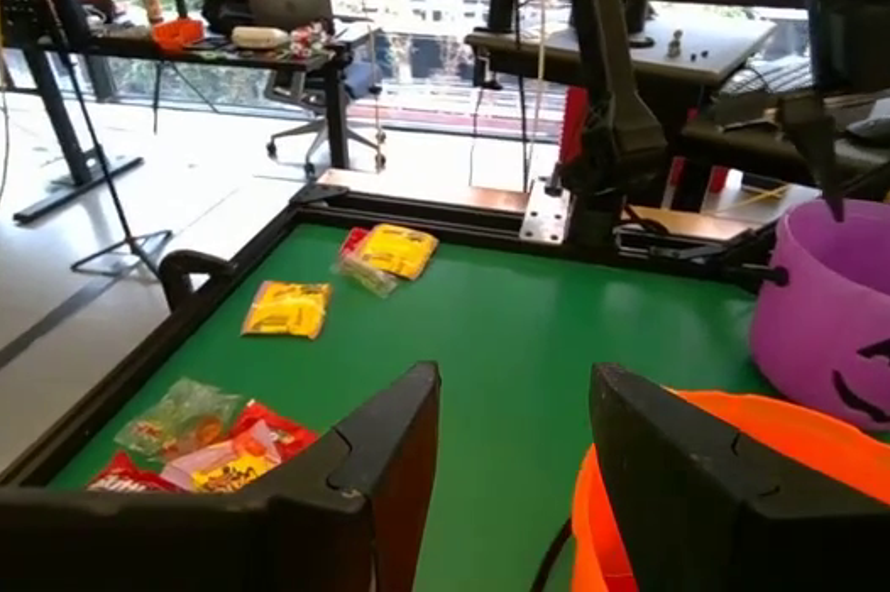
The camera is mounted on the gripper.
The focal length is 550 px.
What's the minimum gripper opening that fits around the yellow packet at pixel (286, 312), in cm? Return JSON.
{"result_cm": 7.5}

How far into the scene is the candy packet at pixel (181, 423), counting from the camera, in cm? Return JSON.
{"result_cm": 40.7}

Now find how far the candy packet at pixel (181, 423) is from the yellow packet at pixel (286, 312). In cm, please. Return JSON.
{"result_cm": 14.9}

